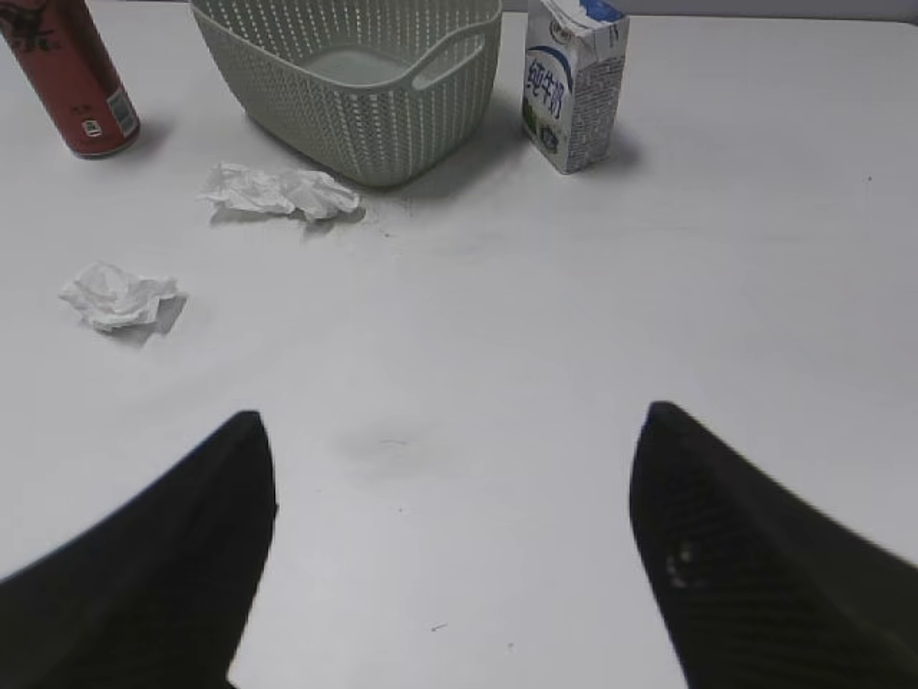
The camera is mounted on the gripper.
[request] To get the white waste paper wad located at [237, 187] out of the picture by the shortest sideways route, do I slide it right or left?
[reply] left
[request] If this photo were printed mirror-reversed across a two-page spread, which page would the white waste paper wad be on, left or right?
[reply] right
